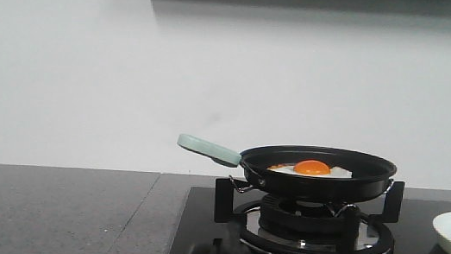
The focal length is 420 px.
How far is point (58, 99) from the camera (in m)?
0.719
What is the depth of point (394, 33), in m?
0.689
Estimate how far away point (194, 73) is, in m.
0.706
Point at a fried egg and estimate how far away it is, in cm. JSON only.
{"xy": [311, 168], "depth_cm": 46.3}
